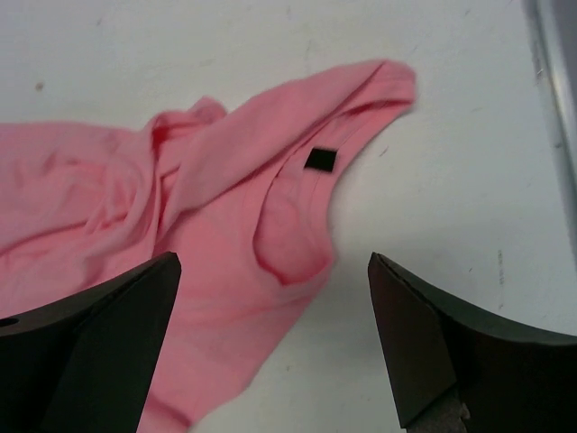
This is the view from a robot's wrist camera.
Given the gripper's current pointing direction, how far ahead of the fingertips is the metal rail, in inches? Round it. Only counting the approach direction, the metal rail is forward of the fingertip plane by 7 in.
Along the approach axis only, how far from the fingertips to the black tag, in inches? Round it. In the pointing direction, the distance still to close between the jaws and the black tag is 4 in.
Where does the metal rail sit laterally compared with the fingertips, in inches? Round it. Taken left-right from the claw, the metal rail is located 8 in to the right.
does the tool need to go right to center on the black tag yes
